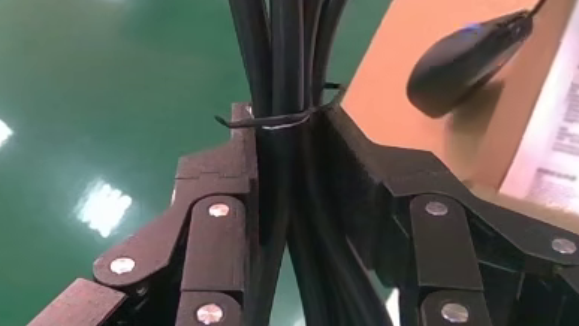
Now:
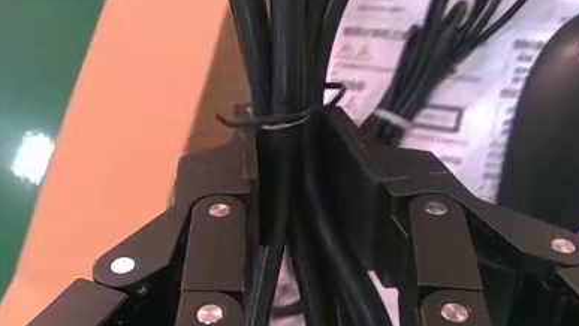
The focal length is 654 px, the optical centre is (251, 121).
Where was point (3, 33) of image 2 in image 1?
[159, 73]
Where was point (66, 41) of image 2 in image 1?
[215, 86]
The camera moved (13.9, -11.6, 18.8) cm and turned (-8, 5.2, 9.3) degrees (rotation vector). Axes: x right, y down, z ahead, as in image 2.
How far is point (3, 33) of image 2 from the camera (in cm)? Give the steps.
Match in image 1: (159, 73)
Lens distortion: small
Corrected for the turn = (159, 73) rotated by (8, -5.2, -9.3) degrees = (81, -1)
Shift in x = 81 - 3 = 78 px
Pixels from centre = 81 - 251 = -170 px
Depth = (focal length * move right - pixels from centre * move ahead) / shift = (654 * 13.9 - (-170) * 18.8) / 78 = (9090.6 - (-3196)) / 78 = 12286.6 / 78 = 157.5 cm
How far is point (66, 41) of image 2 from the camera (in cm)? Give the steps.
Match in image 1: (215, 86)
Lens distortion: small
Corrected for the turn = (215, 86) rotated by (8, -5.2, -9.3) degrees = (141, 4)
Shift in x = 141 - 66 = 75 px
Pixels from centre = 141 - 251 = -110 px
Depth = (focal length * move right - pixels from centre * move ahead) / shift = (654 * 13.9 - (-110) * 18.8) / 75 = (9090.6 - (-2068)) / 75 = 11158.6 / 75 = 148.8 cm
